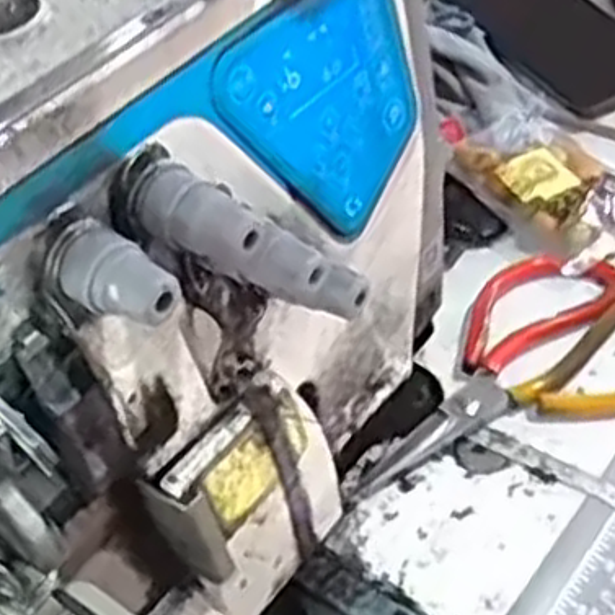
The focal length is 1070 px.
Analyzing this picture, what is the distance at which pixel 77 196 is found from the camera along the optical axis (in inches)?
12.39

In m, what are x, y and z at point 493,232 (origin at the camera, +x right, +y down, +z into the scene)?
(0.103, -0.041, 0.589)

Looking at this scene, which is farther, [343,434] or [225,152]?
[343,434]

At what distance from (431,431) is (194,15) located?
0.238 metres

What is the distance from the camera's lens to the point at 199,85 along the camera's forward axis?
1.123 feet

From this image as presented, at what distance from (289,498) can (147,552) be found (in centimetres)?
6.0

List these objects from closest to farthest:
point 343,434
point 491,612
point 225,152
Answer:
point 225,152 < point 491,612 < point 343,434

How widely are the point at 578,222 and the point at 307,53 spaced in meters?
0.240

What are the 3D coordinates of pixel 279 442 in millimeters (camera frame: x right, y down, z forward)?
(-10, 50, 395)

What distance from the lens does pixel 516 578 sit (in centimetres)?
44.2

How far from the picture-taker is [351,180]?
0.408m

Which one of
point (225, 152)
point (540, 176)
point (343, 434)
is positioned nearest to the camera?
point (225, 152)

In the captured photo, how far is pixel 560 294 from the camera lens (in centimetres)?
55.8

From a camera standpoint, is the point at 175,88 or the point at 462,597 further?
the point at 462,597

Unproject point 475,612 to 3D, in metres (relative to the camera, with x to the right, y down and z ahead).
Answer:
(0.068, 0.123, 0.433)

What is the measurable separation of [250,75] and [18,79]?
7.9 centimetres

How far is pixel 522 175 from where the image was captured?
0.584 metres

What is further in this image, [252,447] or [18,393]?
[252,447]

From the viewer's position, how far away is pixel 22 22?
0.323 meters

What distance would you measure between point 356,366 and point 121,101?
19.9cm

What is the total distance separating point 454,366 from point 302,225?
16.1 cm

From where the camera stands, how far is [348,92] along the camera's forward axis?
394 mm

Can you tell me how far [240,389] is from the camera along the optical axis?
38.8 cm
